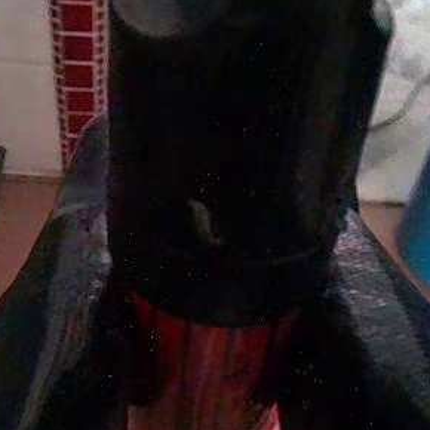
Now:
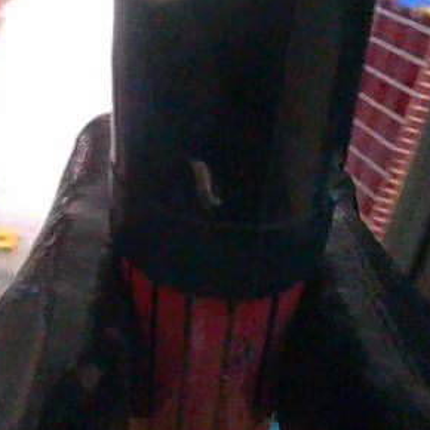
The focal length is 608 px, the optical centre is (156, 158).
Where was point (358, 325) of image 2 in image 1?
on the gripper
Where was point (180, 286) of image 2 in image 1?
on the gripper
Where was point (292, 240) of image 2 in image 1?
on the gripper
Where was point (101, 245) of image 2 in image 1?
on the gripper
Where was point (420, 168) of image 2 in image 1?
out of view
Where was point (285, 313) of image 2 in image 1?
on the gripper
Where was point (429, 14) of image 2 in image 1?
out of view
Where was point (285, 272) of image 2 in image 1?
on the gripper
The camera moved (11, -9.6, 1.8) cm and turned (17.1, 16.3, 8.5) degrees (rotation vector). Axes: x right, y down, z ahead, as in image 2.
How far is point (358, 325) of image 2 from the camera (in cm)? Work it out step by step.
In image 1: it moves with the camera, so can't triangulate
Estimated depth ≈ 6.3 cm
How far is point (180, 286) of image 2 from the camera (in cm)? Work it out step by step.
In image 1: it moves with the camera, so can't triangulate
Estimated depth ≈ 6.3 cm
